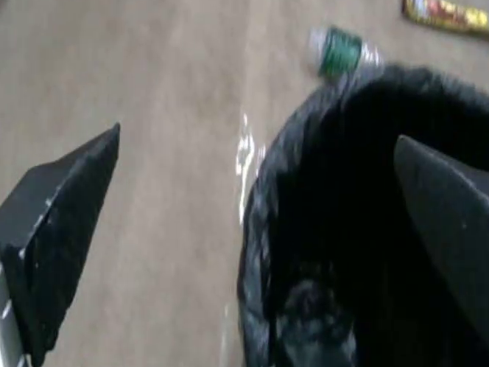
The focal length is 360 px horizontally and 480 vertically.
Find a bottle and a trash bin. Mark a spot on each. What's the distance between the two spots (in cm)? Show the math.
Bottle: at (338, 51), depth: about 59.5 cm
Trash bin: at (345, 301), depth: about 41.8 cm
Offset in the image plane: about 25.9 cm
Depth offset = 59.5 - 41.8 = 17.7 cm
Distance = sqrt(offset in the image plane^2 + depth offset^2) = sqrt(25.9^2 + 17.7^2) = 31.4 cm
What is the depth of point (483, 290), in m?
0.09
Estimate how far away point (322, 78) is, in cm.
63.5
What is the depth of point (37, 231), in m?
0.09
